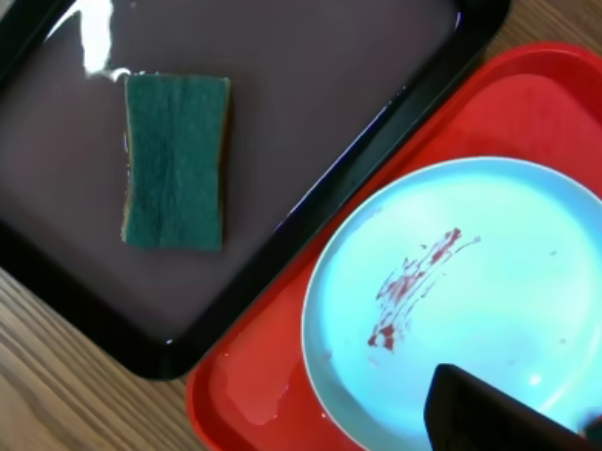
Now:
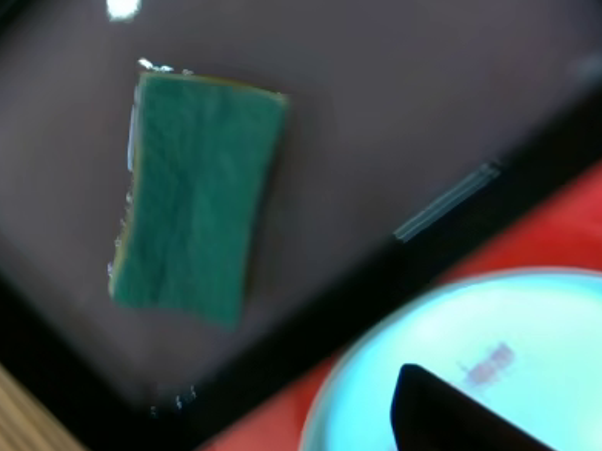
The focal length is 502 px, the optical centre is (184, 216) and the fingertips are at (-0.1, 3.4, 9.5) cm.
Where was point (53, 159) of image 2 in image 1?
[67, 153]
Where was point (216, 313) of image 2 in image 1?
[204, 241]
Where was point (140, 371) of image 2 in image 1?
[155, 310]
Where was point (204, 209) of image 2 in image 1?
[183, 164]
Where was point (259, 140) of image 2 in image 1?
[214, 109]
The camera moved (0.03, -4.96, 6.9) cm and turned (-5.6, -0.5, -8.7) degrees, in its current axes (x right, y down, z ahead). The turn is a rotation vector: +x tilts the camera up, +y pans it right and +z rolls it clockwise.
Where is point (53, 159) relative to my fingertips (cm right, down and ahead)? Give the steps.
Match in image 1: (67, 153)
Lens distortion: small
Corrected for the turn = (67, 153) rotated by (5.6, 0.5, 8.7) degrees = (84, 86)
Shift in y = 86 - 159 = -73 px
Pixels from centre = 86 - 216 = -130 px
Depth = (focal length · move down - pixels from centre · move ahead) / shift = (502 · (-4.96) - (-130) · 6.9) / (-73) = (-2489.92 - (-897)) / (-73) = -1592.92 / (-73) = 21.8 cm
Right of the camera = (x - centre x) · depth / focal length = (53 - 184) · 21.8 / 502 = -5.7 cm
Down from the camera = (y - centre y) · depth / focal length = (159 - 216) · 21.8 / 502 = -2.5 cm
Offset = (right, down, depth) - fingertips = (-5.7, -2.5, 21.8) - (-0.1, 3.4, 9.5) = (-5.6, -5.9, 12.3) cm
Is that point where the fingertips would close? no
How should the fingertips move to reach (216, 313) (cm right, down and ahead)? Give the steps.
Match in image 1: (204, 241)
Lens distortion: small
Corrected for the turn = (204, 241) rotated by (5.6, 0.5, 8.7) degrees = (208, 195)
Shift in y = 195 - 313 = -118 px
Pixels from centre = 195 - 216 = -21 px
Depth = (focal length · move down - pixels from centre · move ahead) / shift = (502 · (-4.96) - (-21) · 6.9) / (-118) = (-2489.92 - (-144.9)) / (-118) = -2345.02 / (-118) = 19.9 cm
Right of the camera = (x - centre x) · depth / focal length = (216 - 184) · 19.9 / 502 = 1.3 cm
Down from the camera = (y - centre y) · depth / focal length = (313 - 216) · 19.9 / 502 = 3.8 cm
Offset = (right, down, depth) - fingertips = (1.3, 3.8, 19.9) - (-0.1, 3.4, 9.5) = (1.4, 0.4, 10.4) cm
Is that point where the fingertips would close? no
